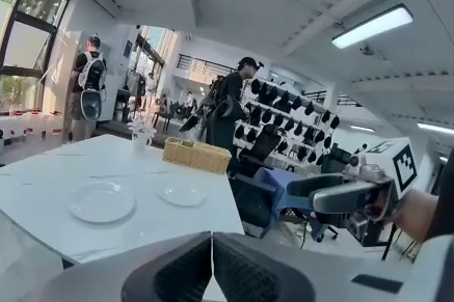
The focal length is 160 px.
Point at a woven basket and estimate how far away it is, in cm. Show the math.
Position in the image: (191, 154)
Edges: (164, 147), (228, 163)
Span in the image = √((228 − 164)² + (163 − 147)²) = 66 px
Actual span ≈ 30.4 cm
Depth = focal length × actual span ÷ span in the image = 160 × 30.4 ÷ 66 = 73.7 cm
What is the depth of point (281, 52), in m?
2.91
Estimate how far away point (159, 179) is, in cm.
53.3
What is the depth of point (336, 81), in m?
2.89
